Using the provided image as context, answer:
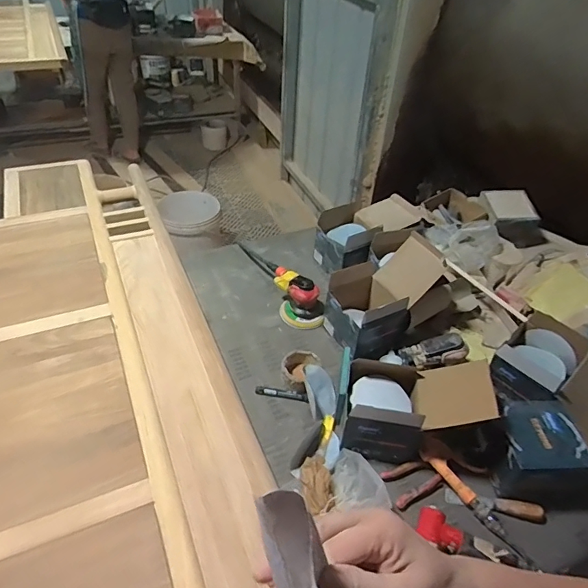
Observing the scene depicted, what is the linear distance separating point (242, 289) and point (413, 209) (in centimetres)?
58.5

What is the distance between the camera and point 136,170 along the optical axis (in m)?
1.639

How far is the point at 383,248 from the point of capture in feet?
4.326

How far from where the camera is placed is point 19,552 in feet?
2.122

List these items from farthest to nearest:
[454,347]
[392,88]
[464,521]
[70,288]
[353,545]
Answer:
[392,88] > [70,288] > [454,347] > [464,521] > [353,545]

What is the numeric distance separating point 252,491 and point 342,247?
0.687 m

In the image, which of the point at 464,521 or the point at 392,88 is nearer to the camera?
the point at 464,521

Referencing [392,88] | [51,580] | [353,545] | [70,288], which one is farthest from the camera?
[392,88]

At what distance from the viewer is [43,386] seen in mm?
890

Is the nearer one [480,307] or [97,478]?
[97,478]

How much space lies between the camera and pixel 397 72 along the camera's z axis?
7.577ft

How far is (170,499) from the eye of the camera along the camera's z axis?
0.746 m

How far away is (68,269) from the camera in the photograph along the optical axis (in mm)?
1180

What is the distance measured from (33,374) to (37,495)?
257 millimetres

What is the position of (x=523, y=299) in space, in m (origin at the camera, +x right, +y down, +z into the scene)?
(0.617, 0.014, 1.233)

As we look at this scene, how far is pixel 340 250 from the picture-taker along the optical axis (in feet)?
4.100

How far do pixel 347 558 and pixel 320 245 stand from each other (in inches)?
42.13

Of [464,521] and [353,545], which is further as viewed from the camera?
[464,521]

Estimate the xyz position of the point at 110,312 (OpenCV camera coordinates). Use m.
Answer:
(-0.422, 0.043, 1.055)

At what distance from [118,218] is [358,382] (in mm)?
936

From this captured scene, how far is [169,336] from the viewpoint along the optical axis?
1046 mm

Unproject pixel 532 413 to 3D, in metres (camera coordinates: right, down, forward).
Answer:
(0.447, 0.224, 0.857)

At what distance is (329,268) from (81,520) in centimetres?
86.0
